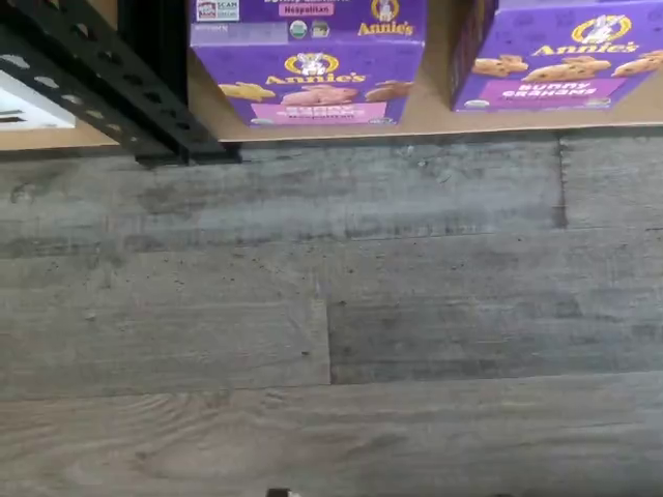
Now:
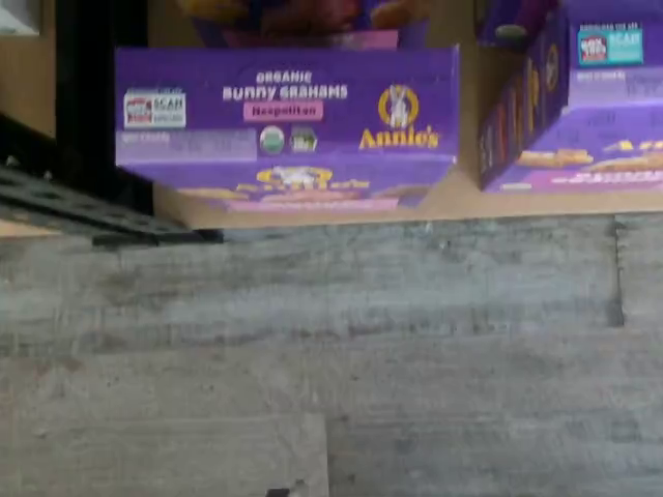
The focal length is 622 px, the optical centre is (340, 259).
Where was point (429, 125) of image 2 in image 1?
[406, 21]
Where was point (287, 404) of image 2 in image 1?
[295, 292]
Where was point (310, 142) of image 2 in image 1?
[324, 30]
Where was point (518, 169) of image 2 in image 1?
[475, 79]
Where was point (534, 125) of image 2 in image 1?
[482, 36]
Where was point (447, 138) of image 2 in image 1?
[418, 29]
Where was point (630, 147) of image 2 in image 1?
[551, 52]
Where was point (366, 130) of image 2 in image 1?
[362, 23]
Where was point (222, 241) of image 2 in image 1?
[240, 162]
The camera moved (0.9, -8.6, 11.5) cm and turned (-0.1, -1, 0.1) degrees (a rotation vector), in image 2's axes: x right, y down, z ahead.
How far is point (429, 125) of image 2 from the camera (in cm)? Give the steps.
Same point in image 1: (406, 21)
Lens distortion: small
Corrected for the turn = (406, 21) rotated by (0.1, 1, -0.1) degrees = (417, 19)
Parallax in y = 19 - 125 = -106 px
Pixels from centre = 19 - 259 = -240 px
Depth = (focal length * move down - pixels from centre * move ahead) / parallax = (622 * (-8.6) - (-240) * 11.5) / (-106) = (-5349.2 - (-2760)) / (-106) = -2589.2 / (-106) = 24.4 cm
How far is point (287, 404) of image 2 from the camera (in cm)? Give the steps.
Same point in image 1: (295, 292)
Lens distortion: small
Corrected for the turn = (295, 292) rotated by (0.1, 1, -0.1) degrees = (306, 291)
Parallax in y = 291 - 404 = -113 px
Pixels from centre = 291 - 259 = 32 px
Depth = (focal length * move down - pixels from centre * move ahead) / parallax = (622 * (-8.6) - 32 * 11.5) / (-113) = (-5349.2 - 368) / (-113) = -5717.2 / (-113) = 50.6 cm
